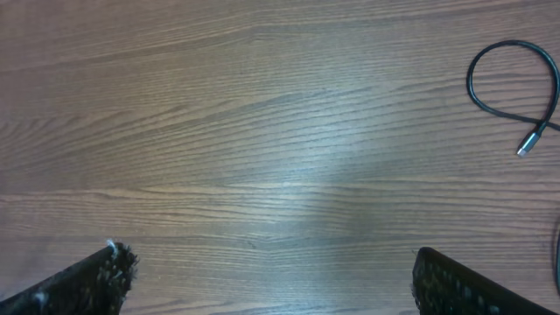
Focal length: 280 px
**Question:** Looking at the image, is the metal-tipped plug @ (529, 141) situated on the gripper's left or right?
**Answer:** right

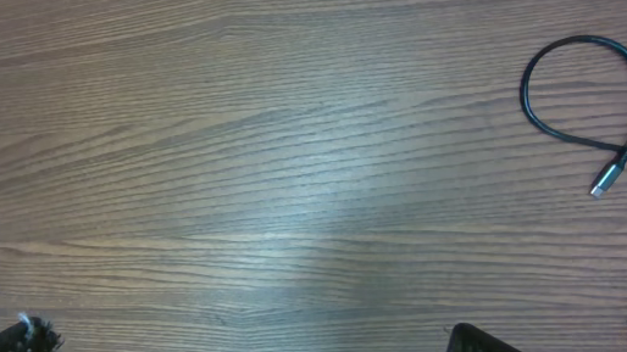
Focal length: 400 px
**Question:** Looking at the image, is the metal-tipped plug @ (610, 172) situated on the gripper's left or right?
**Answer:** right

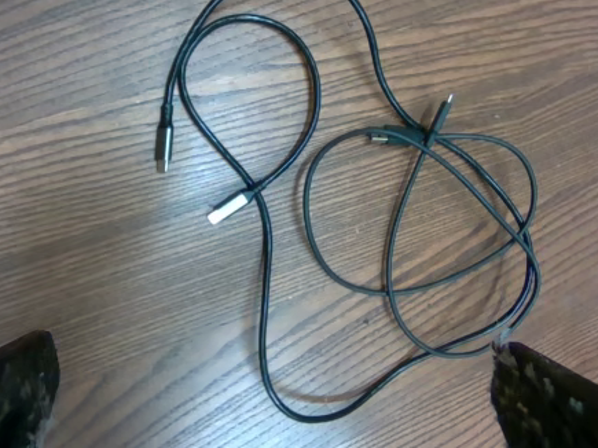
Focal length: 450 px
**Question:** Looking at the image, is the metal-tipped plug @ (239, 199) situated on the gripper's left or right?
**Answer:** left

